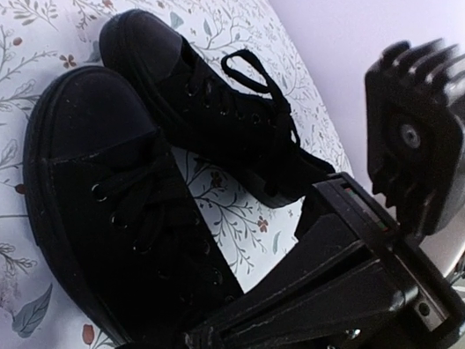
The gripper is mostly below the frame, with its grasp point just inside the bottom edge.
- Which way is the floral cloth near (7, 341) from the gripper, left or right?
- left
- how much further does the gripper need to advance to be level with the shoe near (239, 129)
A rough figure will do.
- ~6 in
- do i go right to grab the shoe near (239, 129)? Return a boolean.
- true
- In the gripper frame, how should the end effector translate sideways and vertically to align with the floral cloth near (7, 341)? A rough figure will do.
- 4 in to the left / 1 in down
